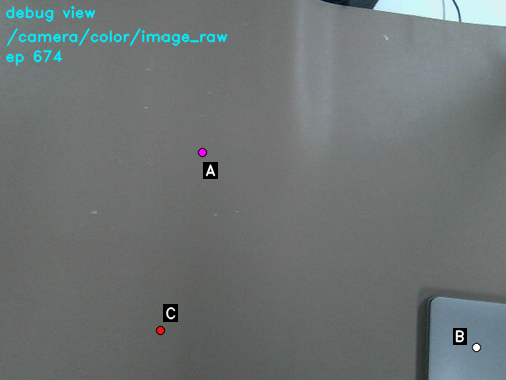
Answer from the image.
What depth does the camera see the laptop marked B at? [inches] 16.5
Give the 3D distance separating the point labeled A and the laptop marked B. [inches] 14.4
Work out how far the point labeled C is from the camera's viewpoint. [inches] 16.2
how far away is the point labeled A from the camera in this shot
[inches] 17.7
